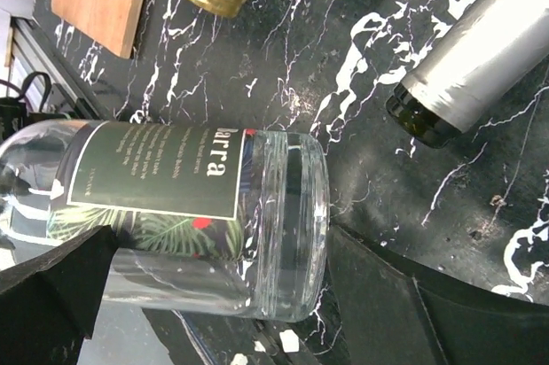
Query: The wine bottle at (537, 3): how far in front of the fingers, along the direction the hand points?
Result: 2.6 cm from the fingertips.
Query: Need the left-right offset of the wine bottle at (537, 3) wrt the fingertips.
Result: Probably 9.2 cm right.
